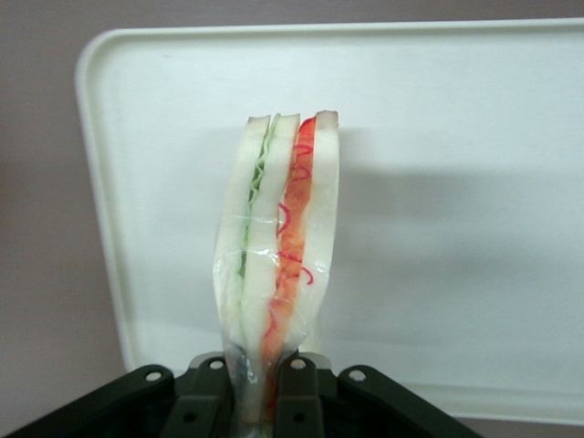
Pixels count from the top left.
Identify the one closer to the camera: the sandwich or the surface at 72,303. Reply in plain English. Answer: The sandwich, by the look of it.
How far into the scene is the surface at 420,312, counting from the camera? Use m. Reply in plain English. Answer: Maybe 0.252 meters.
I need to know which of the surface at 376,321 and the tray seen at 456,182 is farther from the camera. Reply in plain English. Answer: The surface at 376,321, I'd say.
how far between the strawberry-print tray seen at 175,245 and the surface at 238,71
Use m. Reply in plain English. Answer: There isn't a strawberry-print tray in this view.
